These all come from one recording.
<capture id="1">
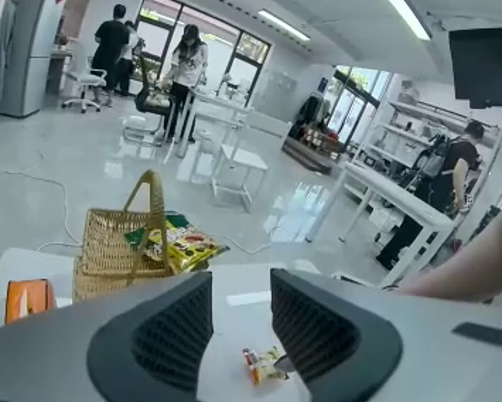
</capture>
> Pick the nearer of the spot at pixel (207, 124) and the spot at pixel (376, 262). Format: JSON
{"estimate": "spot at pixel (376, 262)"}
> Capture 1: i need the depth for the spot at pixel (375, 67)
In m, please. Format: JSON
{"estimate_m": 3.44}
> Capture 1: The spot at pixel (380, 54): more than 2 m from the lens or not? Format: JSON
{"estimate": true}
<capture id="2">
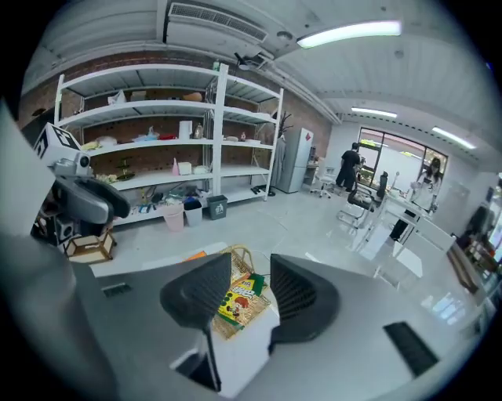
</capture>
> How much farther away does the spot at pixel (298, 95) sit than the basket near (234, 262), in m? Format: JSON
{"estimate_m": 1.88}
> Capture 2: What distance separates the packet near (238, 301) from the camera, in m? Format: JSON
{"estimate_m": 0.23}
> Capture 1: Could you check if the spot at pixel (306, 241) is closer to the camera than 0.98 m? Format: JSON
{"estimate": false}
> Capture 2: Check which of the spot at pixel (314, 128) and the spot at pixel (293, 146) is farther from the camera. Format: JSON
{"estimate": "spot at pixel (314, 128)"}
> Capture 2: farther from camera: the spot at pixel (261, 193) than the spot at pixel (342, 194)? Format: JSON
{"estimate": false}
